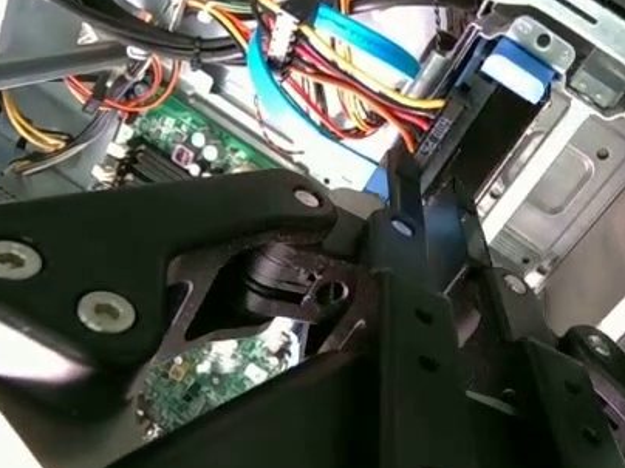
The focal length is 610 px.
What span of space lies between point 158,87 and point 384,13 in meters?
0.126

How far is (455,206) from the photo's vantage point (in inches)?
5.84

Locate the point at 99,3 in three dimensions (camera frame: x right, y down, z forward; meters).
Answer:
(-0.086, -0.094, 0.260)

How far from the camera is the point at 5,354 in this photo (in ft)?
0.224

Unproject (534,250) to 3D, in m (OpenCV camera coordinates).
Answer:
(0.120, 0.009, 0.320)

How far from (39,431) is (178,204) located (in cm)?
3.8

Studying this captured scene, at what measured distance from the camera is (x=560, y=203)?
306 millimetres

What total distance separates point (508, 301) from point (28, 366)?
0.086 m

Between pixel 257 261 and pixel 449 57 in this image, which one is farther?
pixel 449 57

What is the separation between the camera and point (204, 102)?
1.149 feet

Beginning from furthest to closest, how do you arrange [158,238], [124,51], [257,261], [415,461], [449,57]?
[124,51], [449,57], [257,261], [158,238], [415,461]

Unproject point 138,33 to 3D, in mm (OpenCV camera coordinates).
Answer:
(-75, -87, 275)

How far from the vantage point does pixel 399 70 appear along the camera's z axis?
20.9 cm

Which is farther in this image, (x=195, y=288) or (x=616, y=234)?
(x=616, y=234)

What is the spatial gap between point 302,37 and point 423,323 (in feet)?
0.321

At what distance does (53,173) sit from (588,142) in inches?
12.55

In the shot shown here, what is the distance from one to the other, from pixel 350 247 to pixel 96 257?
50 millimetres

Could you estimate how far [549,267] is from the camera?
0.320 m

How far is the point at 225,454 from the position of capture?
0.220ft

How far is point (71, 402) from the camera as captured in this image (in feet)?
0.231

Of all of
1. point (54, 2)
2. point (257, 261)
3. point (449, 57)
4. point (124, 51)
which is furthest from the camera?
point (124, 51)

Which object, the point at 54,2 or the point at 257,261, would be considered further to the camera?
the point at 54,2

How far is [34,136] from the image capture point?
0.332 meters
